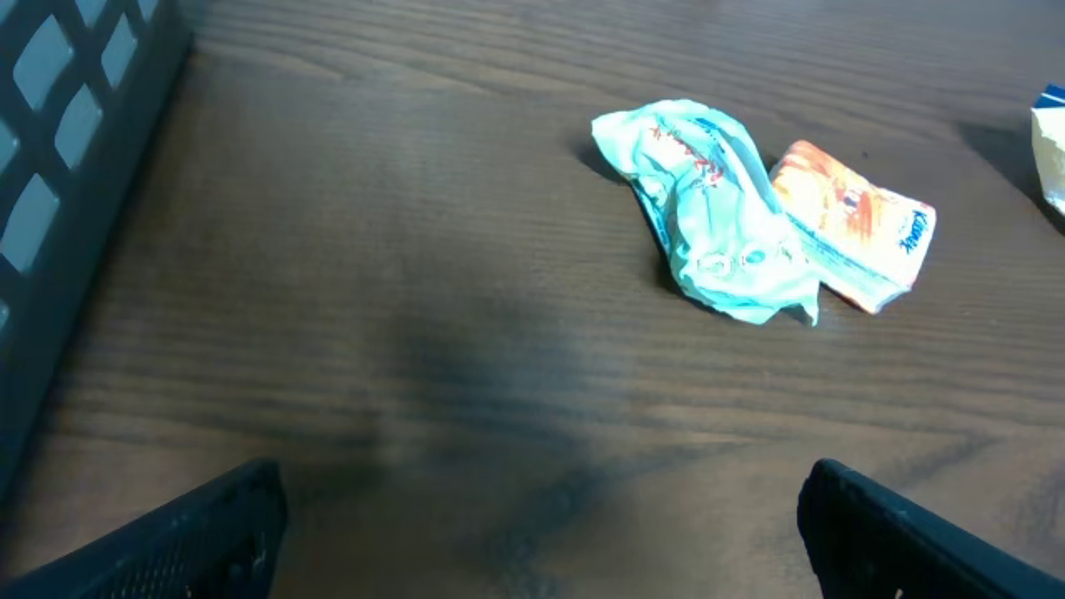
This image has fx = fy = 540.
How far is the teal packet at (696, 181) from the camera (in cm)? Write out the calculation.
True span ≈ 10.3 cm
Opposite edges: (652, 103), (773, 314)
Span in pixels = √((773 − 652)² + (314 − 103)²) = 243 px
Distance = focal length × true span ÷ span in pixels = 540 × 10.3 ÷ 243 = 22.9 cm
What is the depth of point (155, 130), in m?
0.221
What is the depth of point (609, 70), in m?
0.298
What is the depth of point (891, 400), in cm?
22.5
